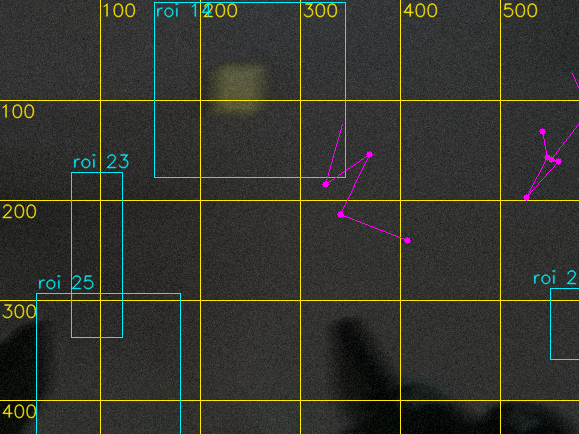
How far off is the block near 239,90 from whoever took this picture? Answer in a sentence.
In camera coordinates, the block near 239,90 has a depth of 522 mm.
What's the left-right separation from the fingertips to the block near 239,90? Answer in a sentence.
The arm's lateral step to align the jaws with the block near 239,90 is 32 mm to the right.
